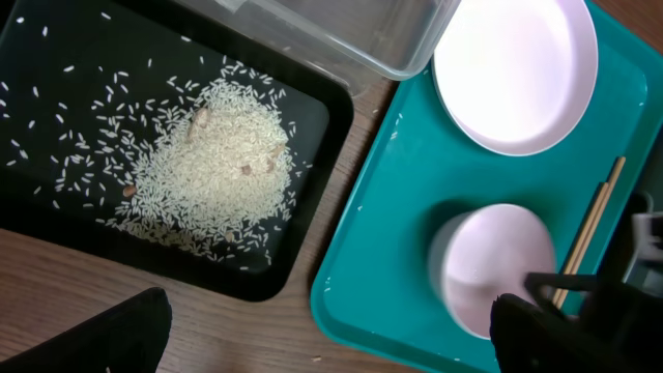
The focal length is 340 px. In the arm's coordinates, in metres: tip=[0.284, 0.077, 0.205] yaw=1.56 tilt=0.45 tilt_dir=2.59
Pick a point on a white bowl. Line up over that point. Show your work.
White bowl: pixel (491, 247)
Going straight down, the gripper lands at: (273, 208)
Error right in the image ≈ 0.208 m
Error up in the image ≈ -0.039 m
Image right, in the arm's axes = (cos(yaw), sin(yaw)) = (cos(1.56), sin(1.56)) = (0.011, 1.000)
Image up, in the arm's axes = (-sin(yaw), cos(yaw)) = (-1.000, 0.011)
Move = error right × image right + error up × image up = 0.208 × (0.011, 1.000) + (-0.039) × (-1.000, 0.011) = (0.041, 0.208) m
Target = tip + move = (0.284, 0.077) + (0.041, 0.208) = (0.325, 0.285) m
Distance to move = √(0.041² + 0.208²) = 0.212 m
Lined up before the move (within 0.02 m)? 0.212 ≥ 0.02, so no
